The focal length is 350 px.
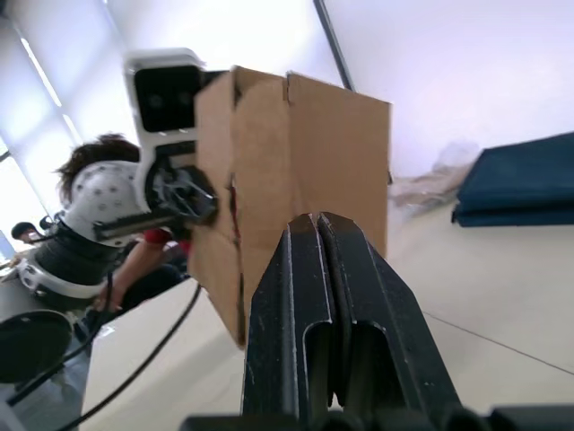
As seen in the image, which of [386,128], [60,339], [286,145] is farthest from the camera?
[60,339]

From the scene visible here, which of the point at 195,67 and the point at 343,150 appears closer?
the point at 343,150

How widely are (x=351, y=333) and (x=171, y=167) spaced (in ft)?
0.60

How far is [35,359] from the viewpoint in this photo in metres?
0.27

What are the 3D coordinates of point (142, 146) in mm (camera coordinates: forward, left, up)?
(215, 91, 42)

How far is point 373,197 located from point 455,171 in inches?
23.53

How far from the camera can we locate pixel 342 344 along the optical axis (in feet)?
0.20

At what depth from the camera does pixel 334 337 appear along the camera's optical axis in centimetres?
6.1

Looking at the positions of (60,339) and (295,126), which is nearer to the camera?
(295,126)

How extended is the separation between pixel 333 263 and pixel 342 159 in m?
0.07

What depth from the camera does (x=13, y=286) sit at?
0.892 ft

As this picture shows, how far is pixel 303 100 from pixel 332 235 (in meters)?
0.05

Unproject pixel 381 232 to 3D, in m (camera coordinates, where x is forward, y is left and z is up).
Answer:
(0.152, -0.040, -0.008)

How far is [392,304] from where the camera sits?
0.205ft

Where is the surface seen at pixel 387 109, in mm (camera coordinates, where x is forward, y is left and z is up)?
(150, -42, 45)

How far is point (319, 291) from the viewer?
0.06 m

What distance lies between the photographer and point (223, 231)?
144 mm

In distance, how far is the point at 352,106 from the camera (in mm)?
131

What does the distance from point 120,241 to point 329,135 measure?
22.8cm

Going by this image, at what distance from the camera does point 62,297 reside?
0.28 metres

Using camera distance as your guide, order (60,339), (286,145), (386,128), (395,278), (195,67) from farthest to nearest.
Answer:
(60,339) > (195,67) > (386,128) > (286,145) > (395,278)

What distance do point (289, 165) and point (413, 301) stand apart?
0.06 m

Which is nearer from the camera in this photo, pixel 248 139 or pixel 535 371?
pixel 248 139
